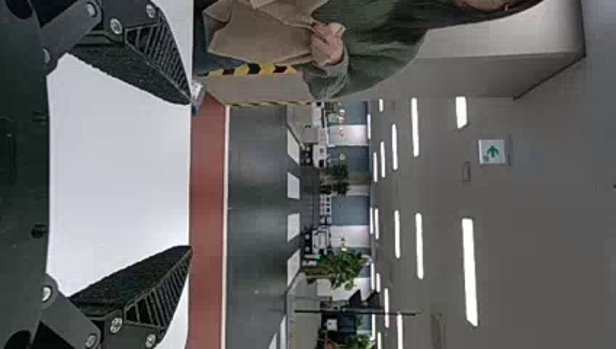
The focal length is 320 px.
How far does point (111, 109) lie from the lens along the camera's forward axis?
40.5 centimetres

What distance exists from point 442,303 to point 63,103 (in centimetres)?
559.1

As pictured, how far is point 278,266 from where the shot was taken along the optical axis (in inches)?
219.05

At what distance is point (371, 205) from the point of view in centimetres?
895.0

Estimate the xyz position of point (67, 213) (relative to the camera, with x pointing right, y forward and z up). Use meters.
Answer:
(-0.265, 0.338, -0.043)

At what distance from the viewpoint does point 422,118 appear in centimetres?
608.1

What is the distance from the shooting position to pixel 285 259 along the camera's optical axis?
622.9cm

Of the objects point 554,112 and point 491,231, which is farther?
point 491,231

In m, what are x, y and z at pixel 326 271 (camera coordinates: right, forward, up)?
(0.367, 8.628, -2.681)

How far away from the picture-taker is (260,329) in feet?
14.015

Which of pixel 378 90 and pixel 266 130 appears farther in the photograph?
pixel 266 130

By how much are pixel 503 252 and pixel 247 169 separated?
9.608ft

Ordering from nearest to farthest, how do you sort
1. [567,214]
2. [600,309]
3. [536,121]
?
[600,309] < [567,214] < [536,121]

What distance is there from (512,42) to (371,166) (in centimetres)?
713.5

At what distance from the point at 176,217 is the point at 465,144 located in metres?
4.118

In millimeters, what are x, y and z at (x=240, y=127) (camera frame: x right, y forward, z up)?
(-832, 3632, 529)

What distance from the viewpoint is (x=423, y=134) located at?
6.021 meters

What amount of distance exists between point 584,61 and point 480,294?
8.766ft

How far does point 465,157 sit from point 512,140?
112.4 centimetres

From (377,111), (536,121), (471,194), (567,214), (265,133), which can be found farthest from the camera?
(377,111)

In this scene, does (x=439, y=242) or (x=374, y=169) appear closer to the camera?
(x=439, y=242)

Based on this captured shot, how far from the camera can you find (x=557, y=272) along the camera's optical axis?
7.677 ft

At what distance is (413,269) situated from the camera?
7.164 meters
